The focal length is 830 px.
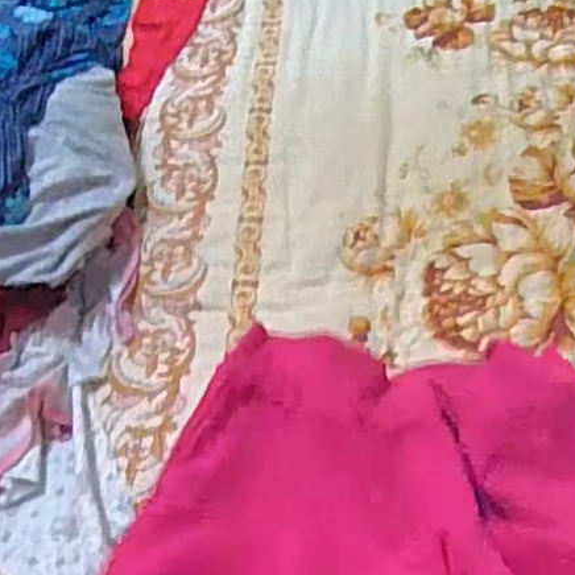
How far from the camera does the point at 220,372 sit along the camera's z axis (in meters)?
0.703

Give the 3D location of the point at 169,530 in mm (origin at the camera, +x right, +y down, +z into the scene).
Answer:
(-76, 158, 560)

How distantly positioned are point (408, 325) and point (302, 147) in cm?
23.9

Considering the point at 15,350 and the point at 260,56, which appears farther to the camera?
the point at 260,56

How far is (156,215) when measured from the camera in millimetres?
838

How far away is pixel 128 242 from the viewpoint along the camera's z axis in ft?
2.697

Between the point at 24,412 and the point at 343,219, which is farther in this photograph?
the point at 343,219

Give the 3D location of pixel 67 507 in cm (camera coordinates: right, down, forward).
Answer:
(-16.8, 16.7, 66.1)

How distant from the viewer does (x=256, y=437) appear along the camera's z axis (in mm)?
640

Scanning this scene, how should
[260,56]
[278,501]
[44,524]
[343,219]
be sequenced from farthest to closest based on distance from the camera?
[260,56], [343,219], [44,524], [278,501]

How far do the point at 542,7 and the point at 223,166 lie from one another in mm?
437

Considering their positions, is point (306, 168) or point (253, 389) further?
point (306, 168)

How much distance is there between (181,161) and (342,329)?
0.874ft

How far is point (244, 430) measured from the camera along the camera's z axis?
0.646 m

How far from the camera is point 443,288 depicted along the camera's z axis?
2.507 ft

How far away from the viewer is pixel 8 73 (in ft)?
2.662

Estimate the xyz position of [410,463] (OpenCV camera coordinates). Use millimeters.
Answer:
(90, 128, 609)

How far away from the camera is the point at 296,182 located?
0.848 m

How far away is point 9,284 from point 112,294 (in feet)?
0.345

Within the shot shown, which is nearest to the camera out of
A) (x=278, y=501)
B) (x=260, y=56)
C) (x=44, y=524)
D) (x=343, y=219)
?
(x=278, y=501)

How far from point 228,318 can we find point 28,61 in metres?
0.334

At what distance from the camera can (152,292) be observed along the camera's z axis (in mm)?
788

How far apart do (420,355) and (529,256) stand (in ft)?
0.487
